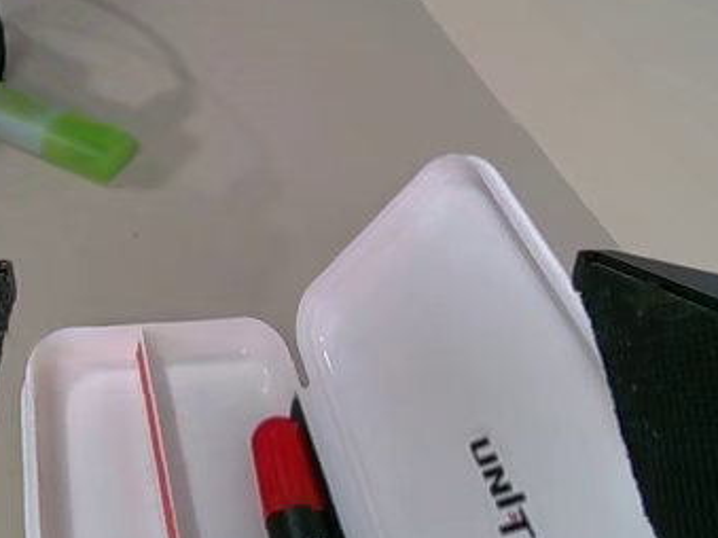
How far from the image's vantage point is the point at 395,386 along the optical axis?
0.802 ft

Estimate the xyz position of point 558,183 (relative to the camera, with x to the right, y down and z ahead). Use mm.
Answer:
(94, -42, 420)

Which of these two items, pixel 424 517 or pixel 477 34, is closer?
pixel 424 517

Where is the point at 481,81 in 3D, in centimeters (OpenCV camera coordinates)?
(6.7, -10.4, 47.3)

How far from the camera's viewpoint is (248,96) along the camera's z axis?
412mm

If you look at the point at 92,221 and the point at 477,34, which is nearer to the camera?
the point at 92,221

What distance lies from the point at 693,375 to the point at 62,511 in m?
0.204

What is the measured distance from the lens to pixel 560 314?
0.679 feet

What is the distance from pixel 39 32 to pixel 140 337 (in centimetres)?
22.4

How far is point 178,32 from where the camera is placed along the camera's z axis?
1.453ft

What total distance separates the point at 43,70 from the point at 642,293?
1.200ft

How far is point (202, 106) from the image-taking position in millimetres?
397

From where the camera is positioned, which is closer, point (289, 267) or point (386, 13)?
point (289, 267)

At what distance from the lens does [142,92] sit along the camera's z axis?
15.64 inches

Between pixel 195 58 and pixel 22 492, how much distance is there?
256mm

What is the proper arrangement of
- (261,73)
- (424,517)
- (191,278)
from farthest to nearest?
(261,73)
(191,278)
(424,517)

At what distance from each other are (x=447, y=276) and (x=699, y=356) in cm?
15.4

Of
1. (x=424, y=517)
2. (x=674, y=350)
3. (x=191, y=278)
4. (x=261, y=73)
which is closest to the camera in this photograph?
(x=674, y=350)

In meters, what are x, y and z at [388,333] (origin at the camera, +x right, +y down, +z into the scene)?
(0.008, 0.019, 0.251)

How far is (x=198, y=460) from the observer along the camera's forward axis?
0.262m

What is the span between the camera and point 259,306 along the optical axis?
316 millimetres

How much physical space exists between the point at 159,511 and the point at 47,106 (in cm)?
19.2

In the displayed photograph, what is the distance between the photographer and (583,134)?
0.457 metres
